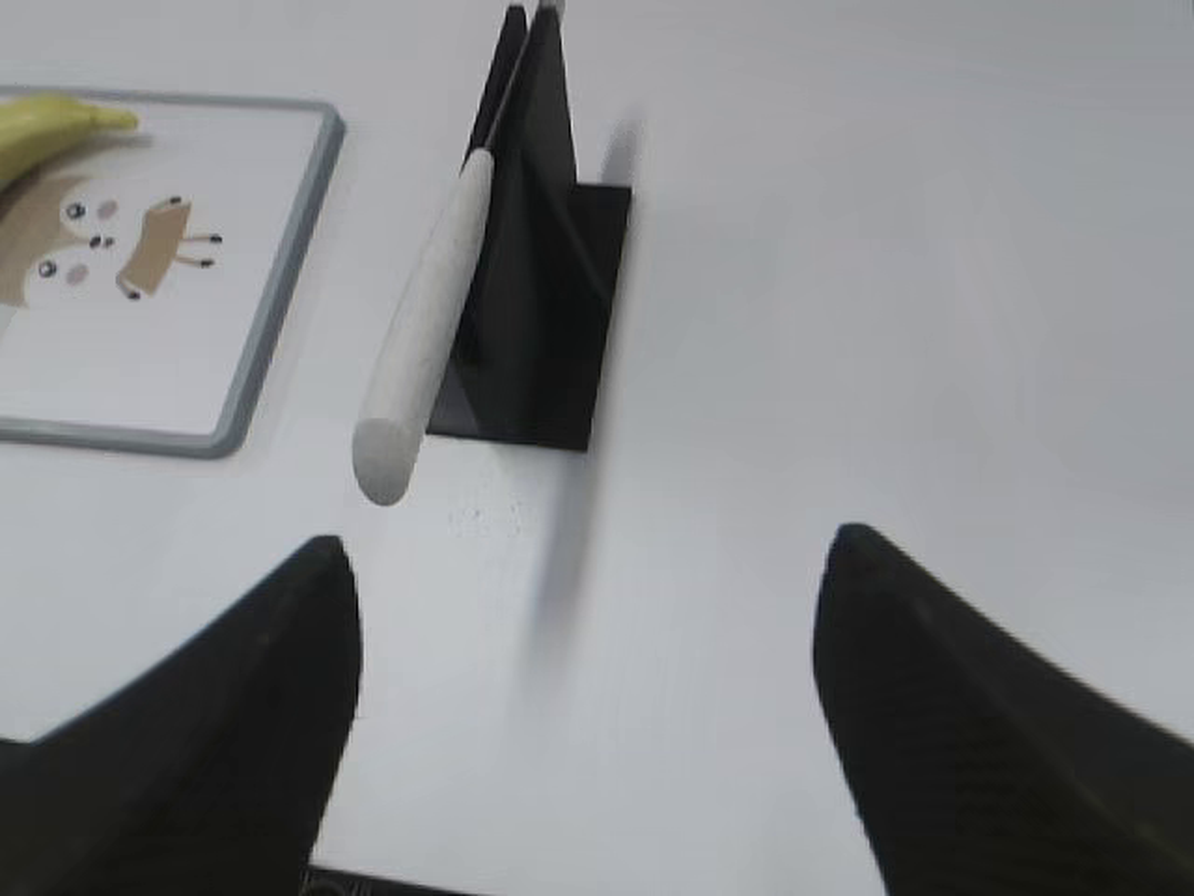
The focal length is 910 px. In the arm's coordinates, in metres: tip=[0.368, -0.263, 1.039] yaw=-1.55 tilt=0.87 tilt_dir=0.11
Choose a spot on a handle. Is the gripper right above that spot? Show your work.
Handle: at (403, 387)
Going straight down, the gripper lands at: (658, 763)
Gap right in the image ≈ -0.065 m
Gap up in the image ≈ 0.094 m
Image right, in the arm's axes = (cos(yaw), sin(yaw)) = (cos(-1.55), sin(-1.55)) = (0.021, -1.000)
Image up, in the arm's axes = (-sin(yaw), cos(yaw)) = (1.000, 0.021)
Move = gap right × image right + gap up × image up = -0.065 × (0.021, -1.000) + 0.094 × (1.000, 0.021) = (0.093, 0.067) m
New position = tip + move = (0.368, -0.263) + (0.093, 0.067) = (0.461, -0.196) m
Length of the move = √(0.093² + 0.067²) = 0.115 m
Lined up (within 0.02 m)? 0.115 ≥ 0.02, so no
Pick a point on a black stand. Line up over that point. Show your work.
Black stand: at (525, 372)
Going straight down, the gripper lands at: (658, 763)
Gap right in the image ≈ -0.050 m
Gap up in the image ≈ 0.158 m
Image right, in the arm's axes = (cos(yaw), sin(yaw)) = (cos(-1.55), sin(-1.55)) = (0.021, -1.000)
Image up, in the arm's axes = (-sin(yaw), cos(yaw)) = (1.000, 0.021)
Move = gap right × image right + gap up × image up = -0.050 × (0.021, -1.000) + 0.158 × (1.000, 0.021) = (0.157, 0.053) m
New position = tip + move = (0.368, -0.263) + (0.157, 0.053) = (0.525, -0.210) m
Length of the move = √(0.157² + 0.053²) = 0.166 m
Lined up before moving (within 0.02 m)? 0.166 ≥ 0.02, so no
